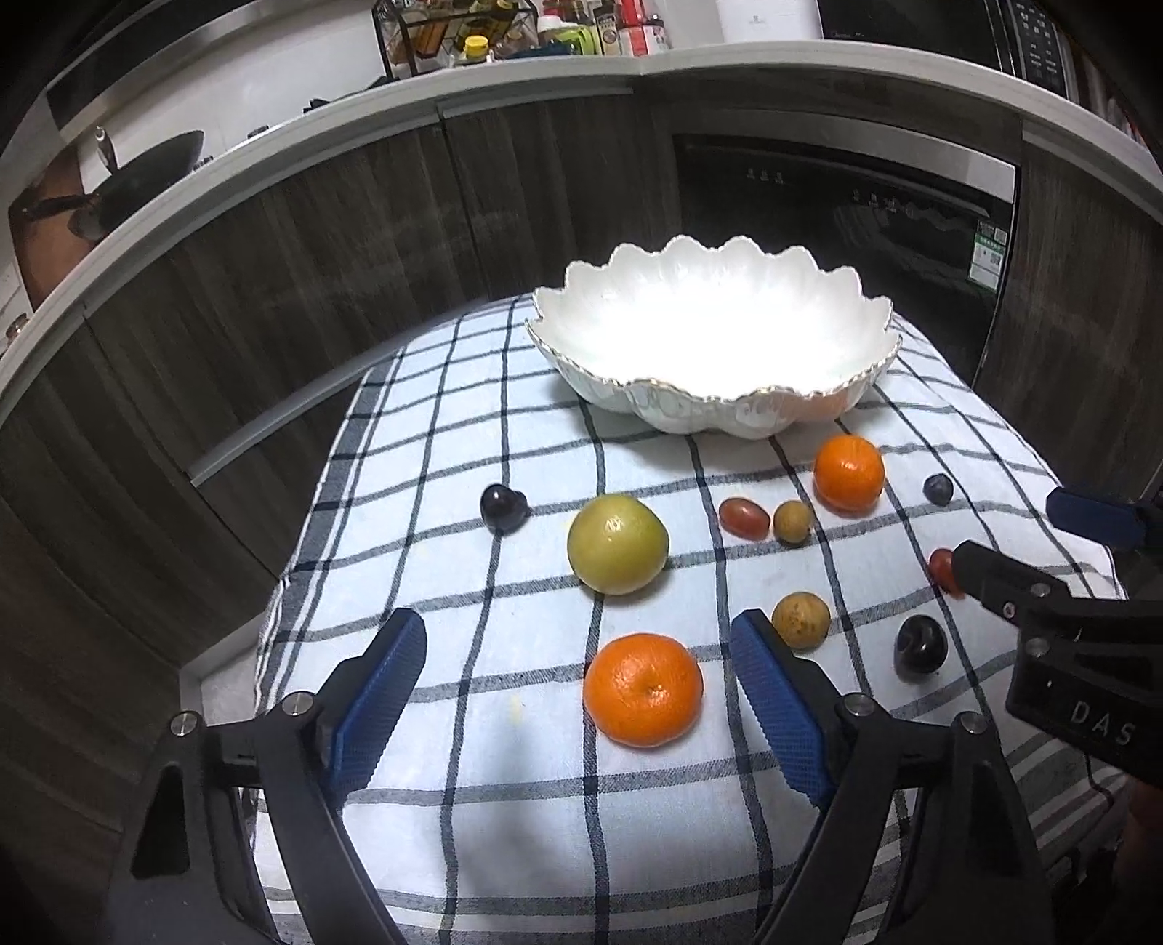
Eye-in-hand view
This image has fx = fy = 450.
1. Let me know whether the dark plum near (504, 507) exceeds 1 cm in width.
yes
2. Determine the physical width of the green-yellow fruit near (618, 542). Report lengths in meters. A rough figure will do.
approximately 0.05 m
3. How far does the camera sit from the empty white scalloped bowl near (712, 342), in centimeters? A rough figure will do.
approximately 36 cm
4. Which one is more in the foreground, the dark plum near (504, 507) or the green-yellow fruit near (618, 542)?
the green-yellow fruit
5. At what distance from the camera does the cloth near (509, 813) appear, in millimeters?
approximately 151 mm
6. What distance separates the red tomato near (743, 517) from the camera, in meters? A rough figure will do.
approximately 0.23 m
